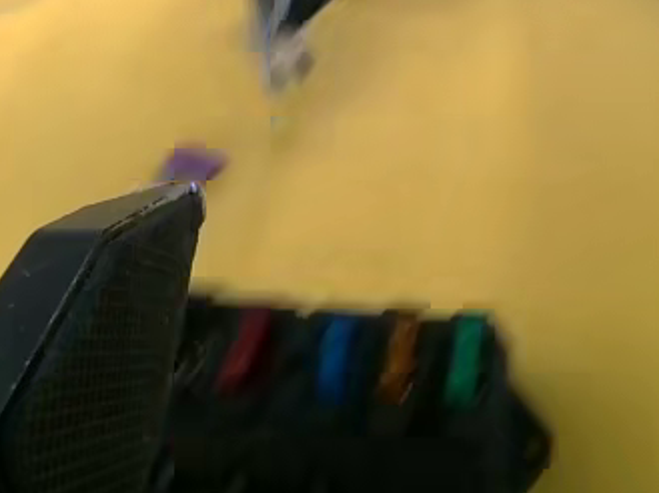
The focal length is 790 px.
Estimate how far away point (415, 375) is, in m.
0.162
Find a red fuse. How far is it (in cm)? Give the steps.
Location: (253, 333)
Edge pixels: (224, 394), (265, 309)
Size in the image = sqrt((265 - 224)^2 + (394 - 309)^2) = 94 px
Actual size ≈ 2.1 cm
Depth = focal length * actual size / size in the image = 790 * 2.1 / 94 = 17.6 cm
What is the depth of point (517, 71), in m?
0.299
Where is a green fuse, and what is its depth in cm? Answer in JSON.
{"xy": [471, 327], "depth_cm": 16.8}
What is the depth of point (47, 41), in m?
0.333
